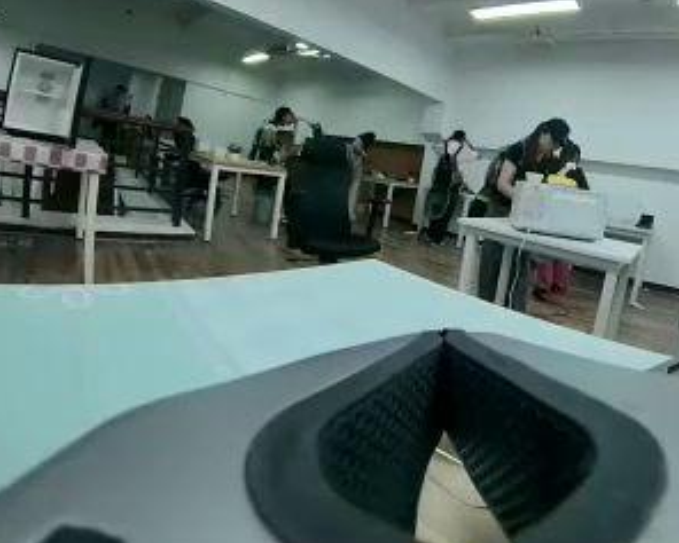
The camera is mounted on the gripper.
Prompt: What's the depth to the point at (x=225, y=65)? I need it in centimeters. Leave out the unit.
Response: 494.0

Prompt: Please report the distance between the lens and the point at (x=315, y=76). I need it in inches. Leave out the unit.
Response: 206.5

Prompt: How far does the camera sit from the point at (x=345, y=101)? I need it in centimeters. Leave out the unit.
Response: 522.3

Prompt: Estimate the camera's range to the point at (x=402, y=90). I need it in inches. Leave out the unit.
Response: 191.8

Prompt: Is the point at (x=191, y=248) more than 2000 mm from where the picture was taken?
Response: yes

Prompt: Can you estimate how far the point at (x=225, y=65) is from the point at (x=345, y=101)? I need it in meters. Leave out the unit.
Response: 2.042

